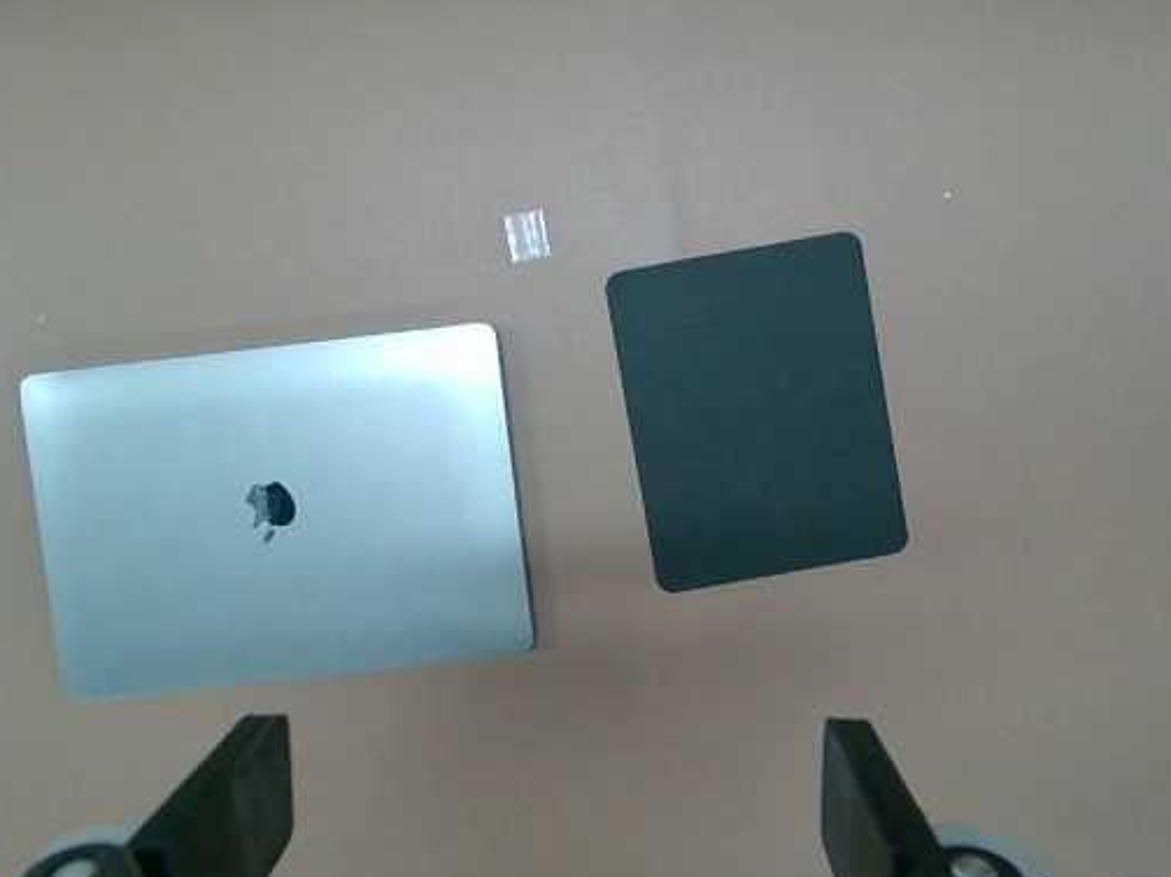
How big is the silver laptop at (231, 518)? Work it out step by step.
Actual size ≈ 30.5 cm
Opposite edges: (42, 540), (514, 486)
Apparent size = sqrt((514 - 42)^2 + (540 - 486)^2) = 475 px
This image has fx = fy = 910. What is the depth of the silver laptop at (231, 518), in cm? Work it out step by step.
Depth = focal length * actual size / apparent size = 910 * 30.5 / 475 = 58.4 cm
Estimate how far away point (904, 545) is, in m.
0.580
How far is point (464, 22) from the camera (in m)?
0.563
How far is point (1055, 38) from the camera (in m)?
0.563
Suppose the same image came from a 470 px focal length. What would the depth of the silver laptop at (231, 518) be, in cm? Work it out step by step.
Depth = focal length * actual size / apparent size = 470 * 30.5 / 475 = 30.2 cm
